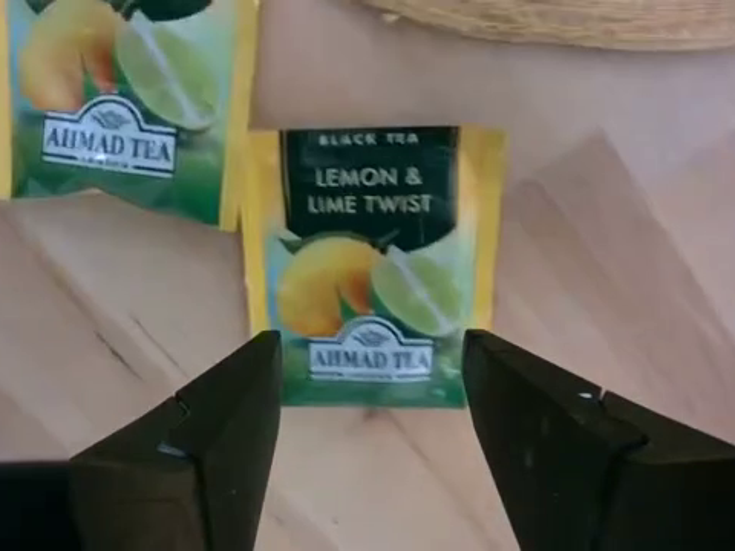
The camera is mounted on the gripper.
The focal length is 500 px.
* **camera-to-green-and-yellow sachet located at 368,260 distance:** 12.8 cm.
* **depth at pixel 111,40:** 11.0 cm.
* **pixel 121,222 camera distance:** 12.7 cm.
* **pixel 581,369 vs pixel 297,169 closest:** Pixel 297,169.
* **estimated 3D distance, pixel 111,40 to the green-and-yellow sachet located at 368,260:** 8.0 cm.
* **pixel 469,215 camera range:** 12.5 cm.
